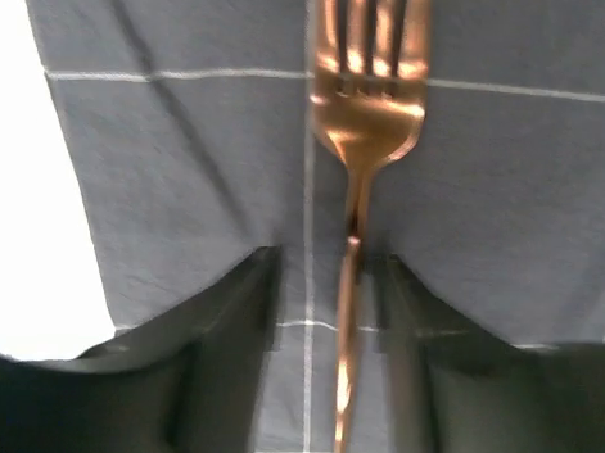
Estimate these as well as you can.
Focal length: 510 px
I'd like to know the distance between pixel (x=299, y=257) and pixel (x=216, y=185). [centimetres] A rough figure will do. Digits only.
3

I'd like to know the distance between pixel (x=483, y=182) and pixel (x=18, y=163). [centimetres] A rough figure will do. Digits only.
13

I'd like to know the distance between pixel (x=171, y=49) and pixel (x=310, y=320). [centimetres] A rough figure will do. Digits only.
9

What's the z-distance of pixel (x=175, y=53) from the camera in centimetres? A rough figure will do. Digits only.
12

